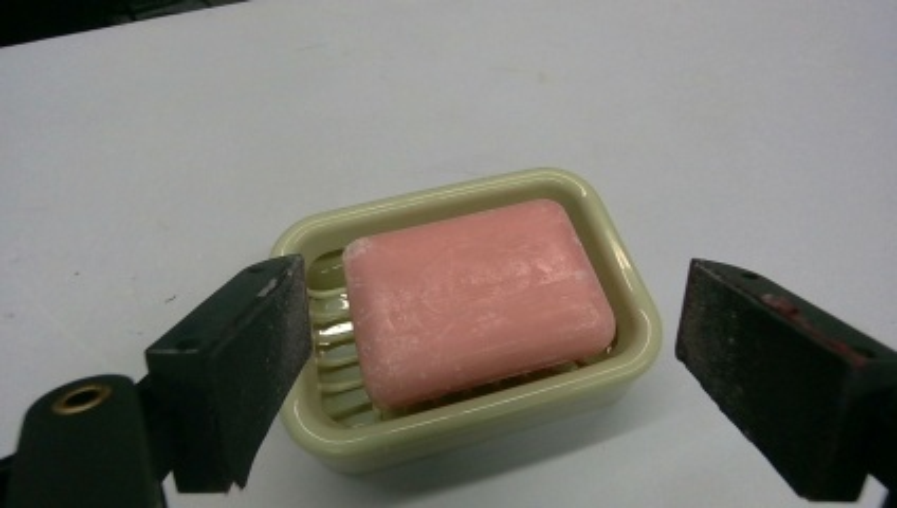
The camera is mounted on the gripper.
Operator: How much is the width of the pink soap? Use cm. Number only.
Robot: 5.1
Operator: what length is the pink soap
Use cm. Number only.
Robot: 7.4
Operator: What's the camera's distance to the pink soap? Use cm. Number only.
Robot: 13.5
